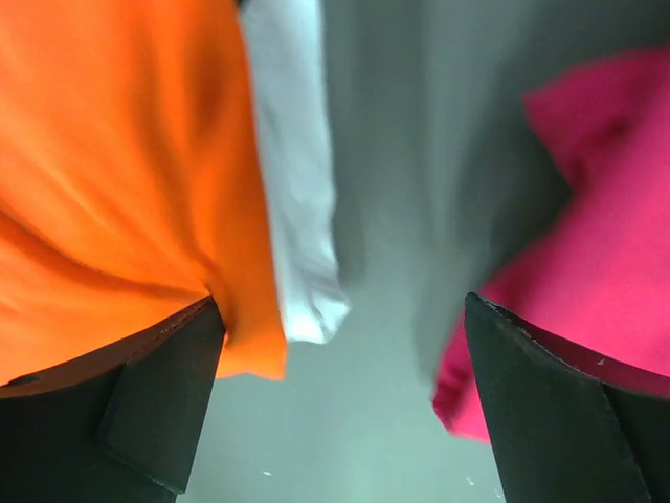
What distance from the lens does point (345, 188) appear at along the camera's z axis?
0.158 m

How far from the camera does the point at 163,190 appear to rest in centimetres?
15.0

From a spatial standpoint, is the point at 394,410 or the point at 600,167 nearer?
the point at 600,167

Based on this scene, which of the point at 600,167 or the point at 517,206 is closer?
the point at 600,167

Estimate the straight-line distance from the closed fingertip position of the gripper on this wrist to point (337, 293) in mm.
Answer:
29

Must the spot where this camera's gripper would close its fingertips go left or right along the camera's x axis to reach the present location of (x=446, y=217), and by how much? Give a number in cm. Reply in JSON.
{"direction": "right", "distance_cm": 4.0}

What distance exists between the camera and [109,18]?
0.128m

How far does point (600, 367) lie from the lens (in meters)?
0.081

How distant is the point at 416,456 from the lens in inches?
9.50

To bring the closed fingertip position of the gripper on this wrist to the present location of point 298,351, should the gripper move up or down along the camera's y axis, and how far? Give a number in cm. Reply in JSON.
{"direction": "down", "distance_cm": 3.1}

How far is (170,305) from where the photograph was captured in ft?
0.584

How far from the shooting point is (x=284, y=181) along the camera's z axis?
0.148 meters

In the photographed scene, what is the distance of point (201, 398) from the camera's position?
12.5 cm

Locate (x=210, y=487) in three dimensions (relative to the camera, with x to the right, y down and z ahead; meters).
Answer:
(-0.093, 0.168, 0.289)

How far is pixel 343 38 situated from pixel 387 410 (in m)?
0.182

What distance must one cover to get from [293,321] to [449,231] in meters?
0.072

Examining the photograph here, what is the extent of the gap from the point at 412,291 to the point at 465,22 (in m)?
0.104

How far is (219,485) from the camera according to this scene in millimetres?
286

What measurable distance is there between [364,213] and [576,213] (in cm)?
7.4

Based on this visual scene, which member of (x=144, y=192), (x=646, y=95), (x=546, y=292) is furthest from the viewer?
(x=144, y=192)

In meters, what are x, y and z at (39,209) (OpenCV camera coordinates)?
(-0.118, -0.017, 0.159)

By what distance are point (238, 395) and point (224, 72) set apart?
17.3 centimetres

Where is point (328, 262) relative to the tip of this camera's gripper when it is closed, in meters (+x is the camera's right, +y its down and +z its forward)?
(-0.006, -0.015, 0.022)

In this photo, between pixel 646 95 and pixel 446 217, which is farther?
pixel 446 217

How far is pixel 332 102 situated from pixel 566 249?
0.293ft

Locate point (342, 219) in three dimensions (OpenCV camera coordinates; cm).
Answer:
(0.1, -1.3, 16.5)

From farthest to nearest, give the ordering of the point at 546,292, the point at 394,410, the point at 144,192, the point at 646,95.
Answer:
1. the point at 394,410
2. the point at 144,192
3. the point at 546,292
4. the point at 646,95
